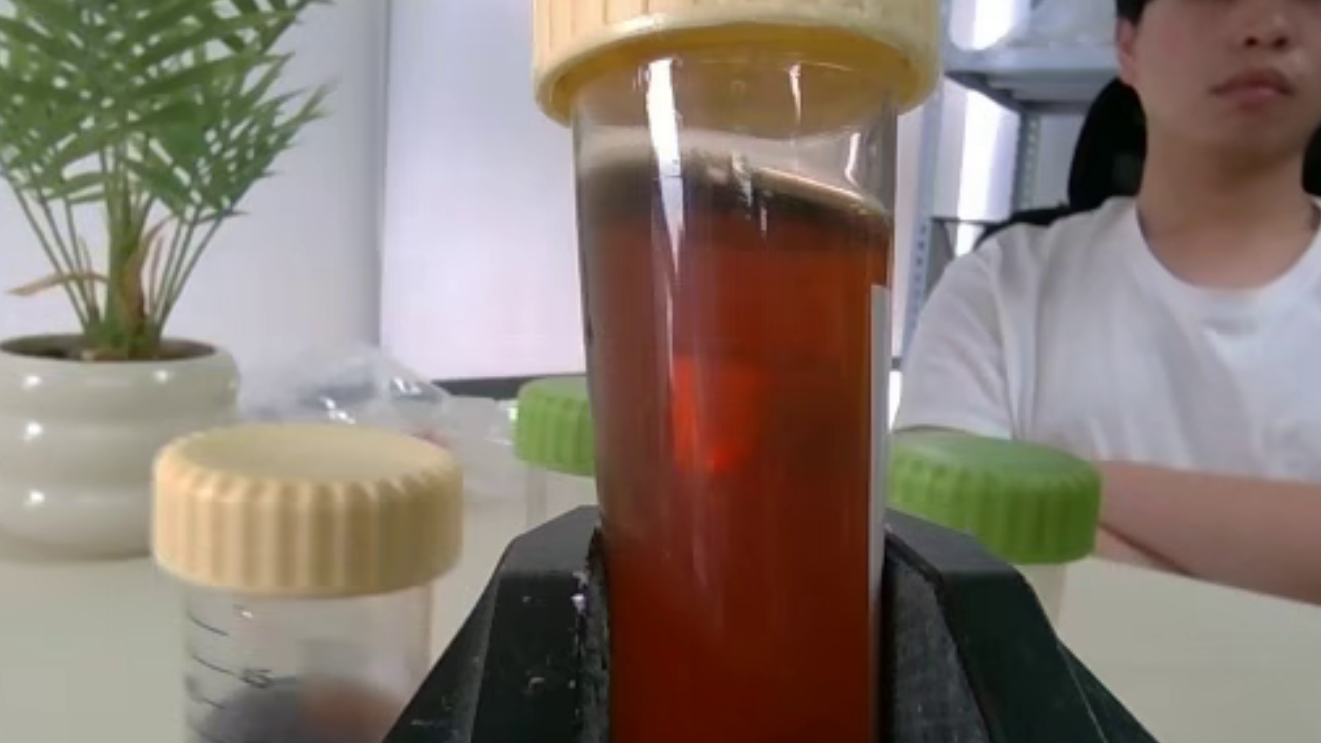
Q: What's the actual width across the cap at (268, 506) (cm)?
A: 3.3
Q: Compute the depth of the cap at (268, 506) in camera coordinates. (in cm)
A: 10.7
